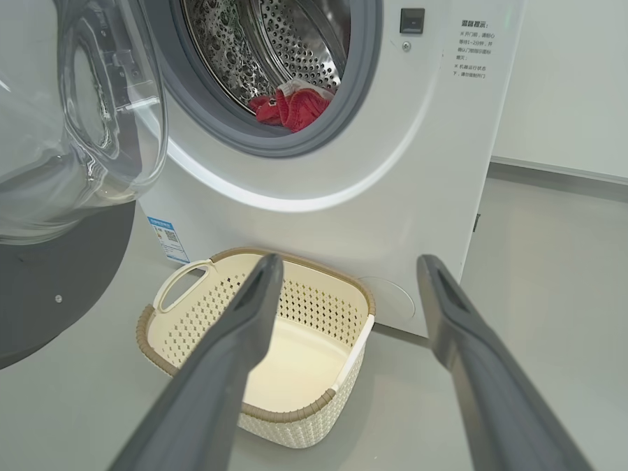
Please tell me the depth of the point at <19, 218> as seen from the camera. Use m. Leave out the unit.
0.254
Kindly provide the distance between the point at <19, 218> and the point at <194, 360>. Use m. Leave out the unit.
0.266
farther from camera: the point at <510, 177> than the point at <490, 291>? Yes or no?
Yes
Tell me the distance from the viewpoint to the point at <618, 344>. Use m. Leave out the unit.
0.519
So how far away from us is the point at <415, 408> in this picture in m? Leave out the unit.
0.475
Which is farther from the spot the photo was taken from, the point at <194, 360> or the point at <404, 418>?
point at <404, 418>
